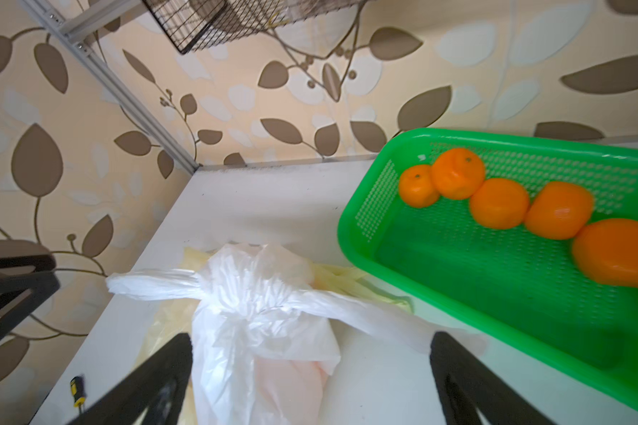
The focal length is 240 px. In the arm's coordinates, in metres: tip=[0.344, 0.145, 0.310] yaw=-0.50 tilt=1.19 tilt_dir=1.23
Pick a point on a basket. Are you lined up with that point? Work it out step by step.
Basket: at (502, 279)
Going straight down, the gripper lands at: (395, 402)
Gap right in the picture ≈ 0.174 m
Gap up in the picture ≈ 0.128 m
Picture right, in the arm's axes = (cos(yaw), sin(yaw)) = (cos(-0.50), sin(-0.50)) = (0.878, -0.479)
Picture up, in the arm's axes = (-sin(yaw), cos(yaw)) = (0.479, 0.878)
Move = gap right * picture right + gap up * picture up = 0.174 * (0.878, -0.479) + 0.128 * (0.479, 0.878) = (0.214, 0.029) m
New position = tip + move = (0.344, 0.145) + (0.214, 0.029) = (0.558, 0.174) m
Distance to move = sqrt(0.214^2 + 0.029^2) = 0.216 m
Lined up (within 0.02 m)? 0.216 >= 0.02, so no
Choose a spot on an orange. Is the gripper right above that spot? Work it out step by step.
Orange: at (560, 213)
Going straight down, the gripper lands at: (395, 402)
Gap right in the picture ≈ 0.247 m
Gap up in the picture ≈ 0.174 m
Picture right, in the arm's axes = (cos(yaw), sin(yaw)) = (cos(-0.50), sin(-0.50)) = (0.878, -0.479)
Picture up, in the arm's axes = (-sin(yaw), cos(yaw)) = (0.479, 0.878)
Move = gap right * picture right + gap up * picture up = 0.247 * (0.878, -0.479) + 0.174 * (0.479, 0.878) = (0.300, 0.034) m
New position = tip + move = (0.344, 0.145) + (0.300, 0.034) = (0.644, 0.179) m
Distance to move = sqrt(0.300^2 + 0.034^2) = 0.302 m
Lined up (within 0.02 m)? 0.302 >= 0.02, so no
